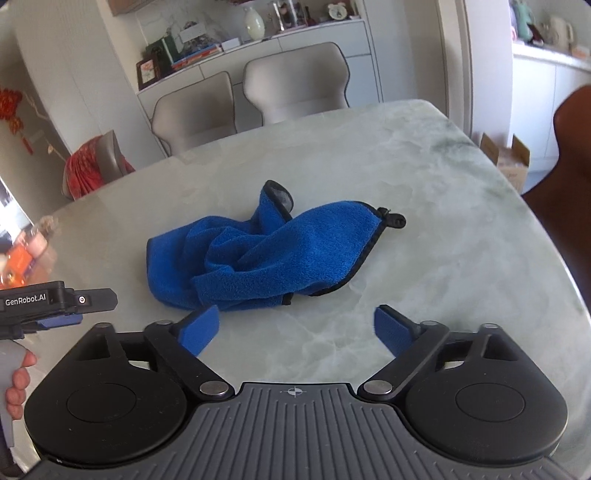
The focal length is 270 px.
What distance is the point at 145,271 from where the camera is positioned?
0.386m

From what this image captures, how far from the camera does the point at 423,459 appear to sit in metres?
0.034

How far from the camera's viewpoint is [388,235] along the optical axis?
1.016 ft

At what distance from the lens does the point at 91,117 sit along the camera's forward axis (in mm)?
1252

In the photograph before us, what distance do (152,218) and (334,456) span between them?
0.560 meters

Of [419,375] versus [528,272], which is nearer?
[419,375]

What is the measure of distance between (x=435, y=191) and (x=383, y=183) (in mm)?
76

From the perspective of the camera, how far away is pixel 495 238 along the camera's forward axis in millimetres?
261

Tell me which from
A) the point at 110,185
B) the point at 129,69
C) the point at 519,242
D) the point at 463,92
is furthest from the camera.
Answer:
the point at 129,69

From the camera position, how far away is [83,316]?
357 millimetres

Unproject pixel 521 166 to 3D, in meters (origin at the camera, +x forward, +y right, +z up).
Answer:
(0.950, 1.058, 0.371)

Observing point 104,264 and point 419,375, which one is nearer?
point 419,375

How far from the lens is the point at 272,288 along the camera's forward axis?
0.854 feet

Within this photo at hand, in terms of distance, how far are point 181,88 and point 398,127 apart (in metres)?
1.248

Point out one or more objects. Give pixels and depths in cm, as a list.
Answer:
- towel (266, 259): 28.5 cm
- cardboard box (506, 159): 100.5 cm

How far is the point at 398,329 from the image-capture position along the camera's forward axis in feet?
0.335

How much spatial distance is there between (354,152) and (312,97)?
0.812m

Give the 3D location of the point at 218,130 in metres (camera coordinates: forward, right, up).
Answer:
(1.183, -0.373, 0.540)
